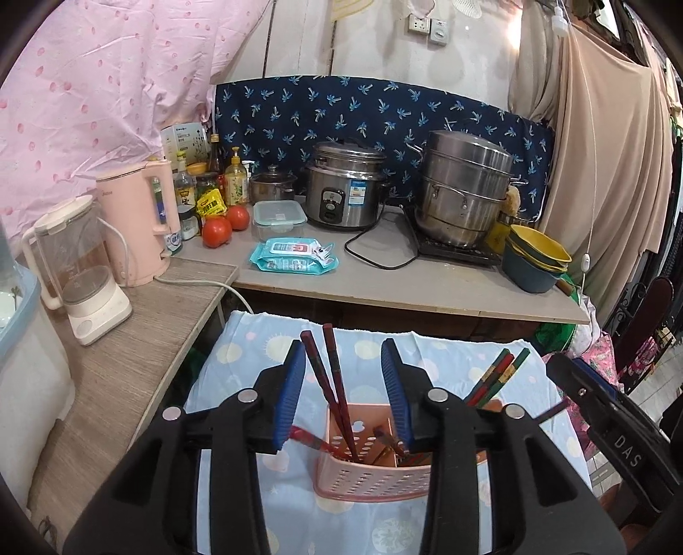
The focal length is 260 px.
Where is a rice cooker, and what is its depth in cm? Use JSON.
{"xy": [347, 184], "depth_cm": 71.3}
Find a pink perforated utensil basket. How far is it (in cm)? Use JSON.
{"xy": [340, 480], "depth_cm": 19.3}
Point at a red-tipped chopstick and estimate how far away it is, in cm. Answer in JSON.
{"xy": [328, 332], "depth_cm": 18.8}
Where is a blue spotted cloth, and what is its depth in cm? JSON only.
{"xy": [276, 118], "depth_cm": 86.8}
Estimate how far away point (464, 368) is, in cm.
43.3
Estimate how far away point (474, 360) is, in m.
0.45
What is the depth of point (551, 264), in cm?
56.5
